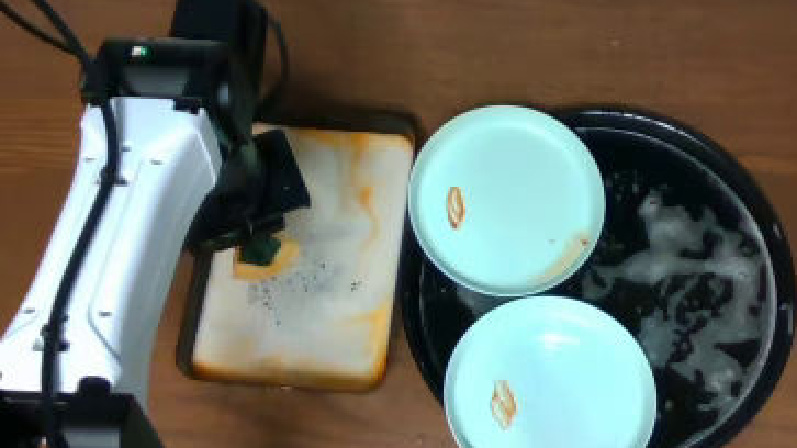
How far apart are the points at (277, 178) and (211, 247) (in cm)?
6.9
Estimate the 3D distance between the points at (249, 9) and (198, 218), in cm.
15.8
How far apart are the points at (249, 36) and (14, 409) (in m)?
0.306
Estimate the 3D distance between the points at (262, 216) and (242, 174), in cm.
7.2
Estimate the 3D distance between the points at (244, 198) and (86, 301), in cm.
23.8
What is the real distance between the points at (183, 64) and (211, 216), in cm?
17.6
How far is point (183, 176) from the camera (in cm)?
53.4
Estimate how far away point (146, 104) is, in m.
0.541
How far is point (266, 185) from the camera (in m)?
0.721
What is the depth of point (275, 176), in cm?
73.8
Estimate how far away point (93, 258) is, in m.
0.477
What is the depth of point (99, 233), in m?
0.486
